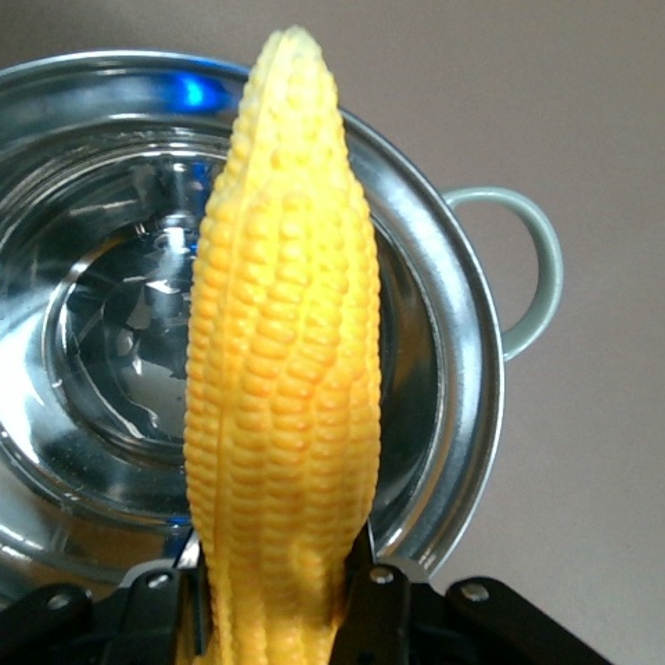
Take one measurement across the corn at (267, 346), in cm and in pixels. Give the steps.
Physical span ≈ 4.0 cm
Endpoints: (189, 346), (378, 346)
Apparent span = 378 - 189 = 189 px
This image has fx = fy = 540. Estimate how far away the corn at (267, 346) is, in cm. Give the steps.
Depth = focal length × physical span / apparent span = 540 × 4.0 / 189 = 11.4 cm
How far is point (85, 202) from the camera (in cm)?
20.7
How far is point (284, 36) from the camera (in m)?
0.114
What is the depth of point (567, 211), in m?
0.327
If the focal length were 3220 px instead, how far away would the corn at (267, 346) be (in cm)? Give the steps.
Depth = focal length × physical span / apparent span = 3220 × 4.0 / 189 = 68.1 cm
